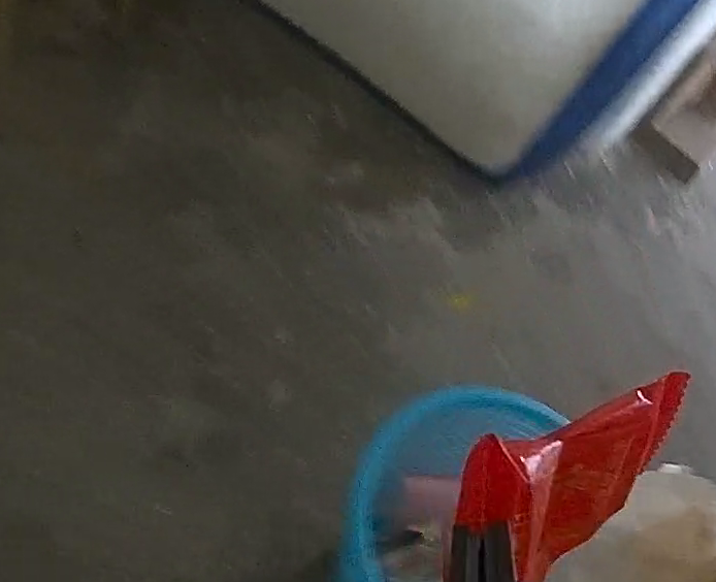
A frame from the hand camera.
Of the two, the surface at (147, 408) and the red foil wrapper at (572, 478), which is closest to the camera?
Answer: The red foil wrapper at (572, 478) sits closer.
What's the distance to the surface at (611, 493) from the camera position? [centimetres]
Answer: Roughly 14.1cm.
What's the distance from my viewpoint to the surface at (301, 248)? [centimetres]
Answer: About 79.2cm.
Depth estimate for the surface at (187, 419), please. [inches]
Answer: Roughly 23.8in.
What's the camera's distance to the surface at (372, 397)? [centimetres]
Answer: Roughly 69.0cm from the viewpoint.
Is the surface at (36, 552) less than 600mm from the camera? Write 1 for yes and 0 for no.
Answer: 1
